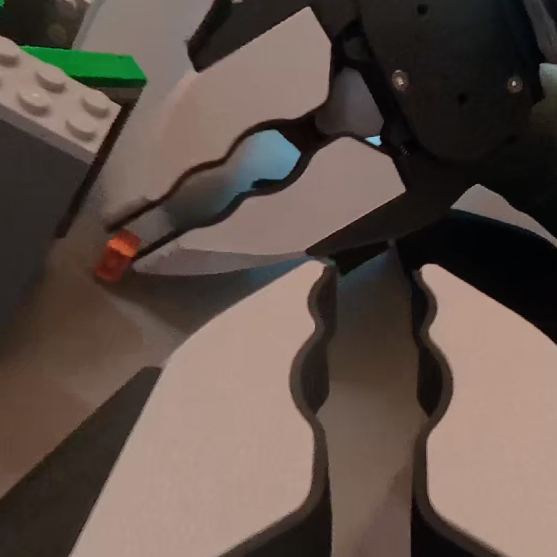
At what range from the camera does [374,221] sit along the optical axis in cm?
19.9

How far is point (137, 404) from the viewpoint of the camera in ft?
0.29

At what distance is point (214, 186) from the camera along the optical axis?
26.6 centimetres

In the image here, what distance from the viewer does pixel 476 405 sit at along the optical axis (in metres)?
0.08

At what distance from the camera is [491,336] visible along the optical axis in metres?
0.10
